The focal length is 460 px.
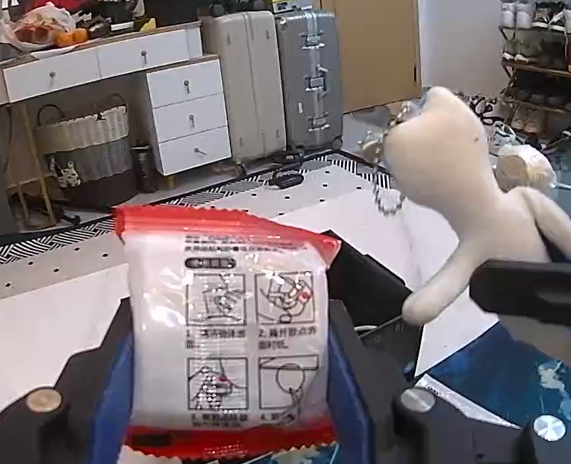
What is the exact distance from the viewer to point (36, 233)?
66.60 inches

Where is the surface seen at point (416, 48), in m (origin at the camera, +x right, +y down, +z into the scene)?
(0.952, -1.266, 2.975)

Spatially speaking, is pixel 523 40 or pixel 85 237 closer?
pixel 85 237

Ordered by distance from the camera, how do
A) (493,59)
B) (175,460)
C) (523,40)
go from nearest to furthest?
(175,460) < (523,40) < (493,59)

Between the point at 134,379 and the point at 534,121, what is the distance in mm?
2705

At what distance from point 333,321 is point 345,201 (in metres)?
0.450

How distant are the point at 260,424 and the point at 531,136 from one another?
2587mm

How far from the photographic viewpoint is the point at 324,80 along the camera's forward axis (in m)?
2.113

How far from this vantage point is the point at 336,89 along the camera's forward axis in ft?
7.137

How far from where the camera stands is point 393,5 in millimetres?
2729

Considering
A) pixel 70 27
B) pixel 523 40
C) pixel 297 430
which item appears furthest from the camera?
pixel 523 40

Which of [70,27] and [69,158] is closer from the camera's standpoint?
[70,27]

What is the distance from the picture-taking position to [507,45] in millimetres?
2202

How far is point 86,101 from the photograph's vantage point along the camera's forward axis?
178.5 centimetres

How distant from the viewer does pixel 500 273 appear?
0.452 feet

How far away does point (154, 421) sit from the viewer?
9.7 centimetres

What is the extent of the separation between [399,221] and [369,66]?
2587 mm

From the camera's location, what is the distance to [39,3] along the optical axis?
1.543 meters

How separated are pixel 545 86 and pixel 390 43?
3.658 feet

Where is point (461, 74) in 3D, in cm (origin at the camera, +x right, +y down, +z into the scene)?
(121.1, -102.7, 280.3)

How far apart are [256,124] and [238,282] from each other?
6.587 ft

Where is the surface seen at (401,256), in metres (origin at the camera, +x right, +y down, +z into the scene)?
(0.114, 0.025, 0.440)

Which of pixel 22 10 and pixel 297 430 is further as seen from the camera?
pixel 22 10
